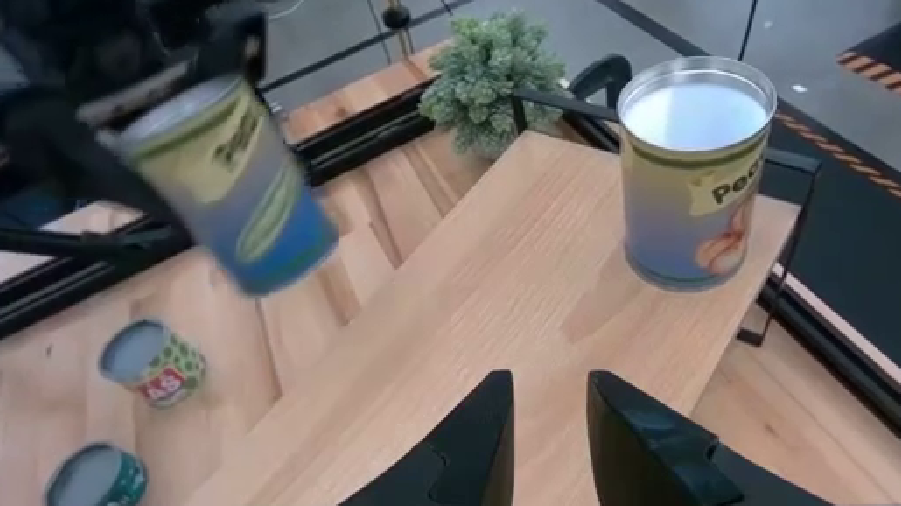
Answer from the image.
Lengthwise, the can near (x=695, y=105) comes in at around 115 mm.
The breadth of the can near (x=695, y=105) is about 60 mm.
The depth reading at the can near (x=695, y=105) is 252 mm.
